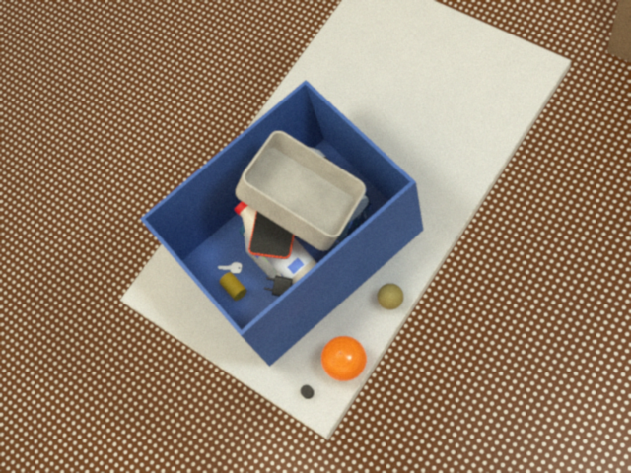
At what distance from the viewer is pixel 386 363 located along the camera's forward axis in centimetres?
246.4

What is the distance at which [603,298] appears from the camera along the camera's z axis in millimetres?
2427

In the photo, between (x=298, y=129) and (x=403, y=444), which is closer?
(x=298, y=129)

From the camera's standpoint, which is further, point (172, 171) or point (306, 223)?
point (172, 171)

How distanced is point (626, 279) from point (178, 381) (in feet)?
4.280

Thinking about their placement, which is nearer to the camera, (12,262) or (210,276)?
(210,276)

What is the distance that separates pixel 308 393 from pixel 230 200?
41.4 cm

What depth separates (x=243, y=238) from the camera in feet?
5.817

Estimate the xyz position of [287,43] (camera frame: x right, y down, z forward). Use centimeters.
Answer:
(-9.4, -64.5, 292.8)

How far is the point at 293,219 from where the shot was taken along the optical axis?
1.496 metres

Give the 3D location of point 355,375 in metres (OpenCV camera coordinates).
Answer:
(0.072, 0.253, 1.584)

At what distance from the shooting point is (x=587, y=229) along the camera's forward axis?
2.509 m

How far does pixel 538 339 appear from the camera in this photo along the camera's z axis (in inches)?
95.09

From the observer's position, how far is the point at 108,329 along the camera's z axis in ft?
8.696

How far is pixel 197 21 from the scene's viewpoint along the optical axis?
3028mm

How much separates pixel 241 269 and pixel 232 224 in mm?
103

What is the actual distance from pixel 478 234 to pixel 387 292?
100.0 cm
